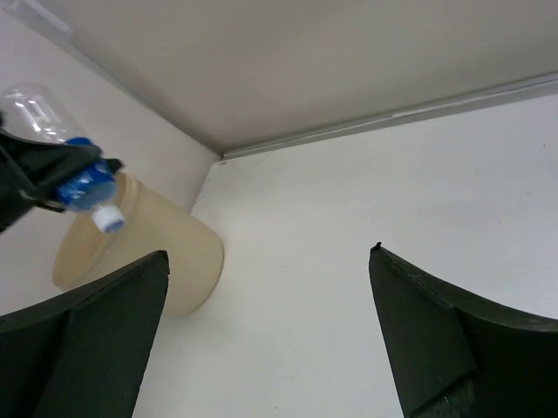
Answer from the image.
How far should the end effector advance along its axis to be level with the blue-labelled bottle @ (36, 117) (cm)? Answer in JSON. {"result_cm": 28.5}
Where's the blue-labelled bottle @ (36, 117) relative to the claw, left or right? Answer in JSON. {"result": "left"}
